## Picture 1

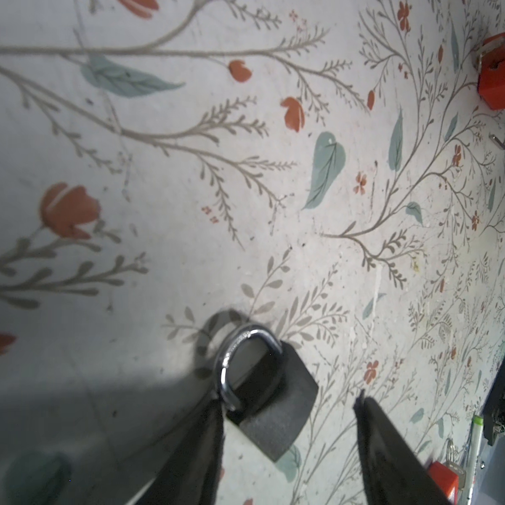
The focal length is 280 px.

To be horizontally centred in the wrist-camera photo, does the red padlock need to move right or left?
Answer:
left
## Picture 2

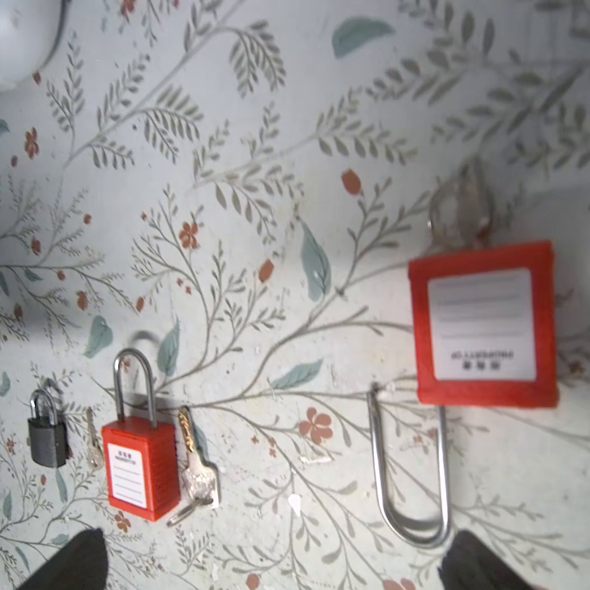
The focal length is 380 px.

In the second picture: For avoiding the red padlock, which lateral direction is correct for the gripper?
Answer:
left
